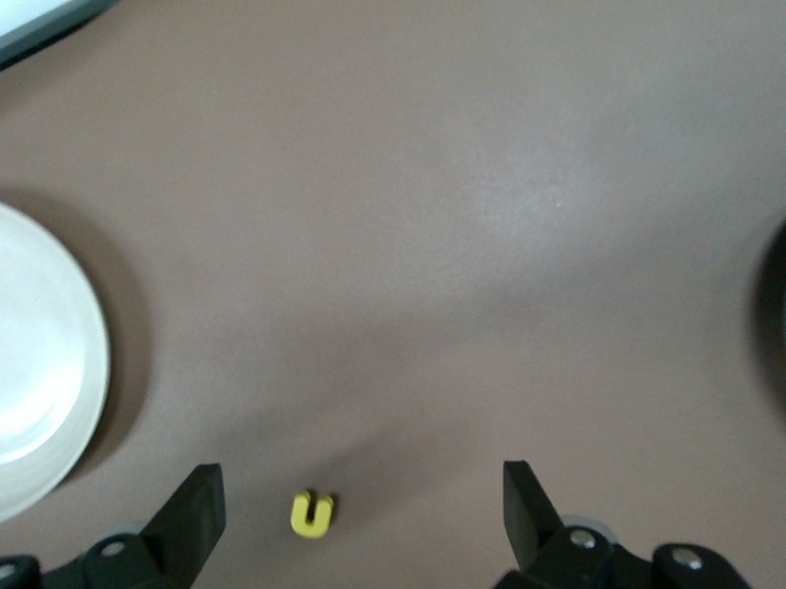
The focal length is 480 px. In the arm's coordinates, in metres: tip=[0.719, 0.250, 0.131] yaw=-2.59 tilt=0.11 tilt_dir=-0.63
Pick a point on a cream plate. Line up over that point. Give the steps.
Cream plate: at (53, 328)
Going straight down, the gripper lands at: (385, 389)
Error right in the image ≈ -0.207 m
Error up in the image ≈ 0.040 m
Image right, in the arm's axes = (cos(yaw), sin(yaw)) = (cos(-2.59), sin(-2.59)) = (-0.852, -0.524)
Image up, in the arm's axes = (-sin(yaw), cos(yaw)) = (0.524, -0.852)
Move = error right · image right + error up · image up = -0.207 · (-0.852, -0.524) + 0.040 · (0.524, -0.852) = (0.197, 0.074) m
Target = tip + move = (0.719, 0.250) + (0.197, 0.074) = (0.916, 0.324) m
Length of the move = √(0.197² + 0.074²) = 0.210 m
Lined up already (within 0.02 m)? 0.210 ≥ 0.02, so no
